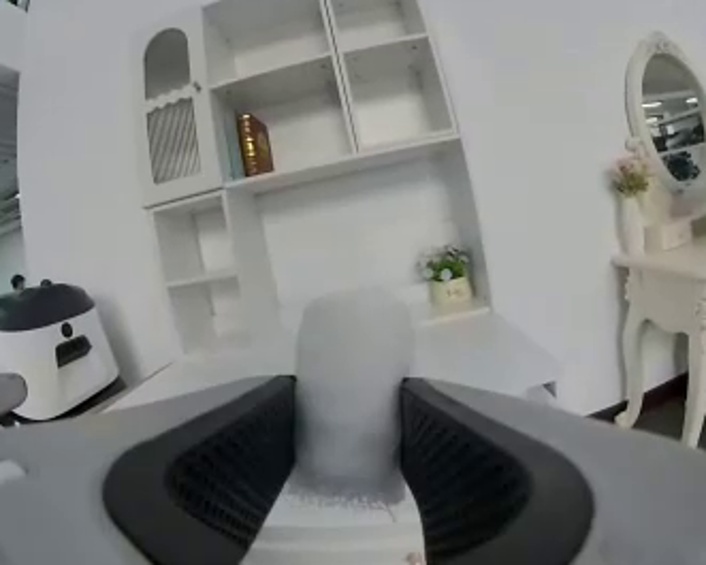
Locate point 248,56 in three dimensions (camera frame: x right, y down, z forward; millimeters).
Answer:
(-398, -830, 988)

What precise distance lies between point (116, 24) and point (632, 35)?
2.31 meters

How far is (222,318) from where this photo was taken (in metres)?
1.20

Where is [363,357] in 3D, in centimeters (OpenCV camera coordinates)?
(0.4, 2.6, 11.5)

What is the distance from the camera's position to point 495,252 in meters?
1.09

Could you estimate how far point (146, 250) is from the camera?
1174 millimetres

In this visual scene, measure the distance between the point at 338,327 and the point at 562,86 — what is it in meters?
1.36

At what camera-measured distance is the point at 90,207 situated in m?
1.16

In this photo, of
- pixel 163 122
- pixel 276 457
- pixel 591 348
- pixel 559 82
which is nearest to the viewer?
pixel 276 457

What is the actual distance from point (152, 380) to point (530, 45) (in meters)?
1.70

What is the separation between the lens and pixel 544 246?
3.534ft

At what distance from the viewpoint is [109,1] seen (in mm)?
941

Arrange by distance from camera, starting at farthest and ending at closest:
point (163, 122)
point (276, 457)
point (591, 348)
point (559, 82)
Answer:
1. point (591, 348)
2. point (559, 82)
3. point (163, 122)
4. point (276, 457)

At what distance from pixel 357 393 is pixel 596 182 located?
4.428 ft

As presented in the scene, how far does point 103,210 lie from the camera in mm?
1154

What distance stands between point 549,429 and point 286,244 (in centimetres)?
110.7

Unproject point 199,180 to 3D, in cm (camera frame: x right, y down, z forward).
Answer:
(-44.9, -28.6, 85.2)

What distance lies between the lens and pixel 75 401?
886mm

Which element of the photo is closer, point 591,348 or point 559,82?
point 559,82

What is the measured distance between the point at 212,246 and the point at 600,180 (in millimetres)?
1503

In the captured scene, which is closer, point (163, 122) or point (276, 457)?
point (276, 457)

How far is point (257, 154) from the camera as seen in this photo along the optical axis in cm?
94.2

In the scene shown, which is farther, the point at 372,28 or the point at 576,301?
the point at 576,301
